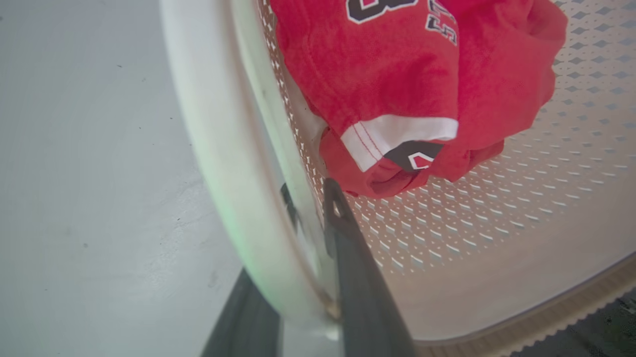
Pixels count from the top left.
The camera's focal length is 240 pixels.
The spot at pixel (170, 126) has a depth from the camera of 22.1 cm.
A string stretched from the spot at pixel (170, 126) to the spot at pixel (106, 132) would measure 5.8 cm.
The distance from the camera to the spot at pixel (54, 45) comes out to 18.7 cm.
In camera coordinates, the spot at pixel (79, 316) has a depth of 26.4 cm.
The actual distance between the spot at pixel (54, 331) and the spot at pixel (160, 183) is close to 24.6 cm.
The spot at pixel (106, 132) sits 21.5 cm from the camera.
